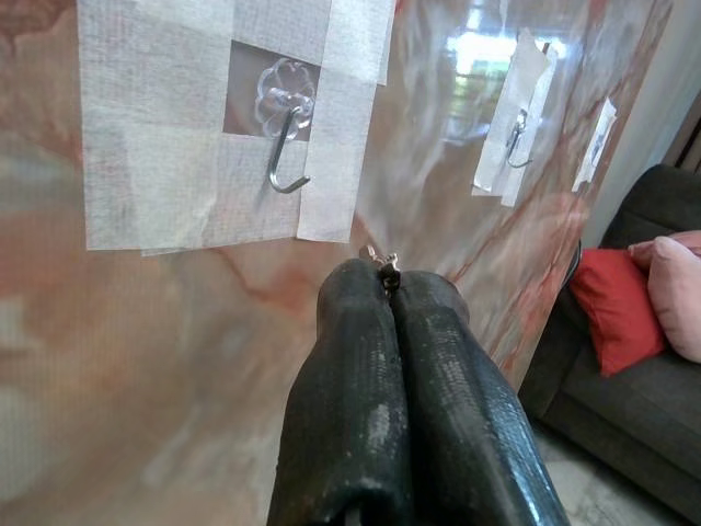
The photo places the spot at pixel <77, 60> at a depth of 3 inches.
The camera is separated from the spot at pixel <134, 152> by 4 inches.
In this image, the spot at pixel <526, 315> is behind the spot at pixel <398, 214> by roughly 13 inches.
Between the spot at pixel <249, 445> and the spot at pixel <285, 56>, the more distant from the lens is the spot at pixel <249, 445>.
